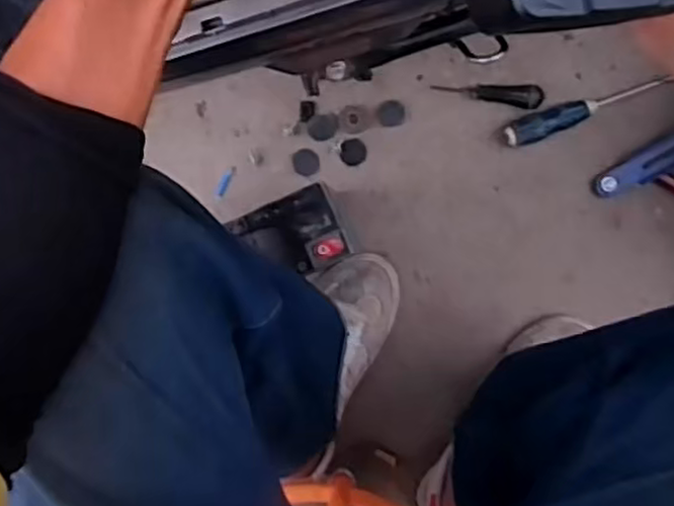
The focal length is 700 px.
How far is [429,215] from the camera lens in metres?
0.792

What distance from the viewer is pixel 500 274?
78.4 cm

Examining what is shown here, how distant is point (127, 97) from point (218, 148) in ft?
1.614

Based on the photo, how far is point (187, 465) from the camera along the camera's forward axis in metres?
0.411

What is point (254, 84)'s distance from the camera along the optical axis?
0.803m

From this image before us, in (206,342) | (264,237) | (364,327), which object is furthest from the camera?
(364,327)

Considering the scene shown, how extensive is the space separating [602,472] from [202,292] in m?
0.257

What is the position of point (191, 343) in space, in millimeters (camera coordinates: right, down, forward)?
(-84, 53, 409)

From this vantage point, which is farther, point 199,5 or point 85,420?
point 199,5

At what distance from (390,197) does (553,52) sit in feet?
0.782

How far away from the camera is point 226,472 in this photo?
42.7cm

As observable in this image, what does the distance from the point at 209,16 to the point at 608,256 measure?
1.627 feet

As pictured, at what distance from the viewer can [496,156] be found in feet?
2.535

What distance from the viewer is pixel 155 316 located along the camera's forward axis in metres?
0.385

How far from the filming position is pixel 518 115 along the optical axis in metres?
0.760

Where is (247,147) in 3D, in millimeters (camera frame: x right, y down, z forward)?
(-103, -121, 808)

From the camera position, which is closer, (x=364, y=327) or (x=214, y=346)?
(x=214, y=346)

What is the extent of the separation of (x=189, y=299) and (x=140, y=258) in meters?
0.048

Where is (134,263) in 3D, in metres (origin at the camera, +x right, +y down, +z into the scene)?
(-0.107, 0.006, 0.373)

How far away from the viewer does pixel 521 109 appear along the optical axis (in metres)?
0.757

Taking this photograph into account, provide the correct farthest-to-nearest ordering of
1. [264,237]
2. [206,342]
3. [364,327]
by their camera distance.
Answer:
[364,327] → [264,237] → [206,342]

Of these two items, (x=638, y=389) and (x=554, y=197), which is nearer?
(x=638, y=389)

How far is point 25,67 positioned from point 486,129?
558mm
